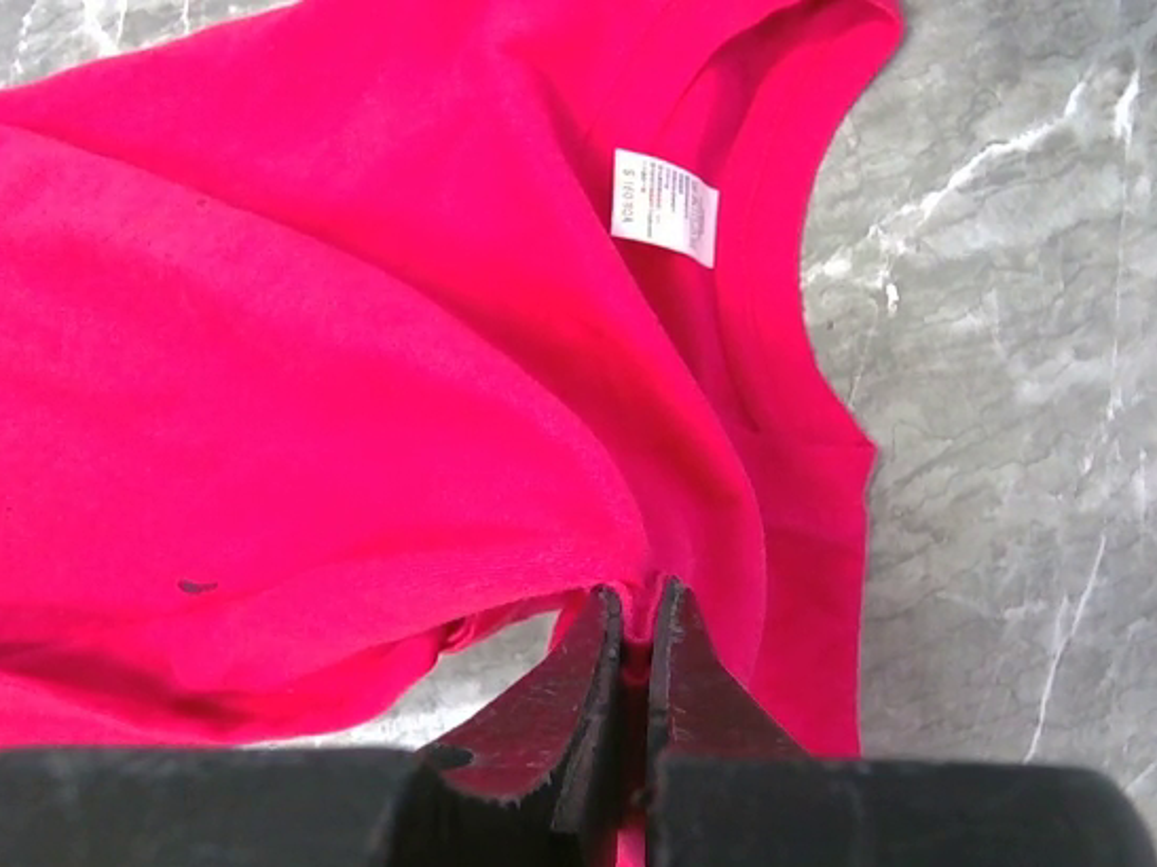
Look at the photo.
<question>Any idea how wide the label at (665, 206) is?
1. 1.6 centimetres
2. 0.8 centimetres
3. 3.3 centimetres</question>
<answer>3</answer>
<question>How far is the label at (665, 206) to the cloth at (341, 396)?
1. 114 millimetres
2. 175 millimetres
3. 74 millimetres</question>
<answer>1</answer>
